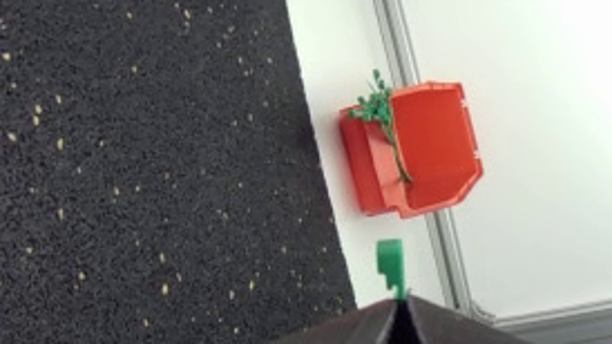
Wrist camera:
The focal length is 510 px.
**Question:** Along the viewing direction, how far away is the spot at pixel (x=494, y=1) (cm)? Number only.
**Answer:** 78.8

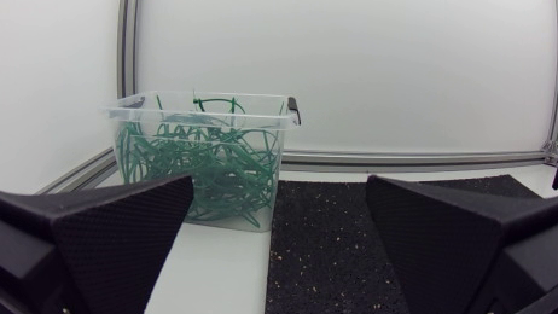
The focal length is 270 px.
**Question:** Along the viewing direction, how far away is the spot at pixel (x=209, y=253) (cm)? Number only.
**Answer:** 33.6

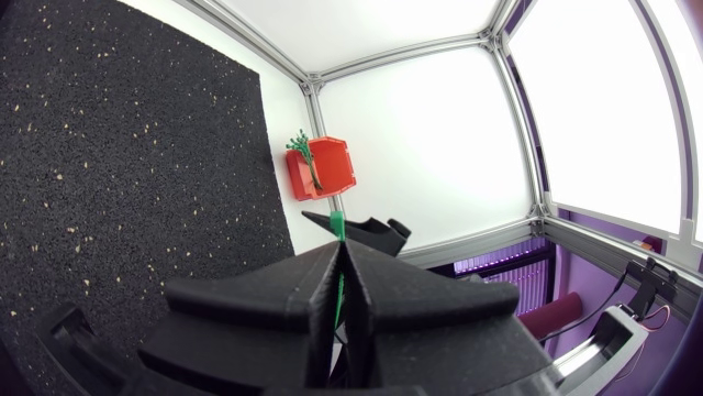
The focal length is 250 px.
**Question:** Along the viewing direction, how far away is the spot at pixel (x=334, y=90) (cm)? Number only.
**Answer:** 91.3

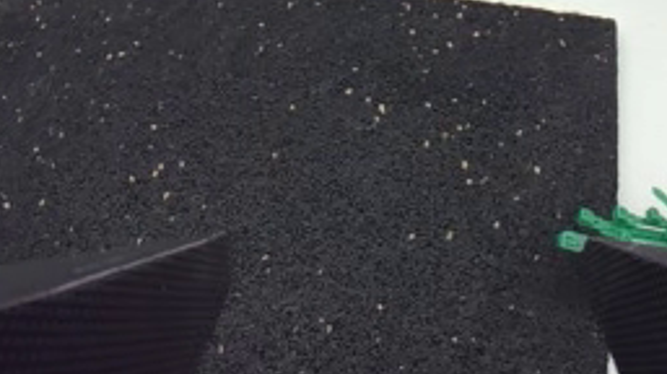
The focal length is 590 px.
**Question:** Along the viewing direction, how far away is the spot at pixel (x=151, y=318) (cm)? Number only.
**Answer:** 9.2

